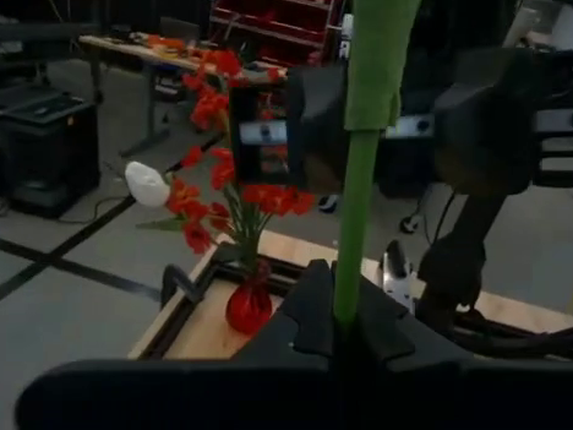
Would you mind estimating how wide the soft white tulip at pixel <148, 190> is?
4.1 centimetres.
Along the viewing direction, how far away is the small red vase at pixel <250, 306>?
56.1 centimetres.
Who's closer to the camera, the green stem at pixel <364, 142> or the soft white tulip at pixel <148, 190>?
The green stem.
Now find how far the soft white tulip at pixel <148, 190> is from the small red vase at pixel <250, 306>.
26.1 centimetres.
